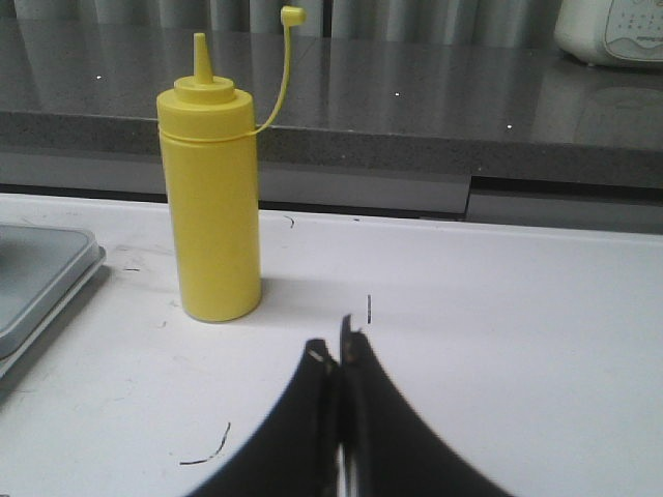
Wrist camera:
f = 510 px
- Q: distance between pixel (200, 327) and pixel (81, 106), in cm? Tell me briefly.
- As the crow flies, pixel (200, 327) to pixel (81, 106) is 30.7cm.
- How much further from the camera does pixel (200, 327) appear to be than pixel (223, 417), in cm? Tell me briefly.
- Pixel (200, 327) sits deeper in the scene than pixel (223, 417), by 7.2cm.
- whether pixel (422, 137) is farther from the viewer than pixel (85, 465)
(yes/no)
- yes
